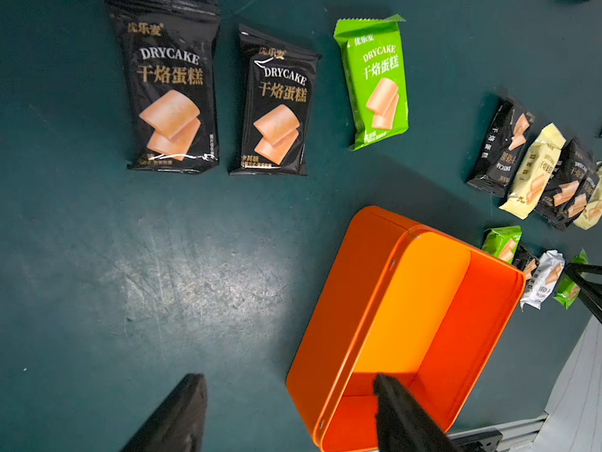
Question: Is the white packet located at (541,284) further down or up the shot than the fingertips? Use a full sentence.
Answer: The white packet located at (541,284) is further up in the shot.

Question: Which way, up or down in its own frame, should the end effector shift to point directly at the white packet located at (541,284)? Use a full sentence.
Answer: In the gripper's frame, the vertical direction toward the white packet located at (541,284) is down.

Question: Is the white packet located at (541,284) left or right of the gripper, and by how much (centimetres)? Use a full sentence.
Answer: The side-to-side move that centers the gripper on the white packet located at (541,284) is 33.4 cm right.

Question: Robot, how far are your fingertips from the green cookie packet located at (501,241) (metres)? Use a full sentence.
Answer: The distance separating the green cookie packet located at (501,241) from the fingertips is 0.321 m.

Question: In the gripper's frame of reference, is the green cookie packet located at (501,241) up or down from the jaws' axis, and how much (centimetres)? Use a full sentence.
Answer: The up/down move of the end effector in its own frame that lines it up with the green cookie packet located at (501,241) is 6.3 cm down.

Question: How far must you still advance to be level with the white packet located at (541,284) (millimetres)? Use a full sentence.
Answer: The white packet located at (541,284) lies ahead of the gripper tips, along the gripper axis, by 249 mm.

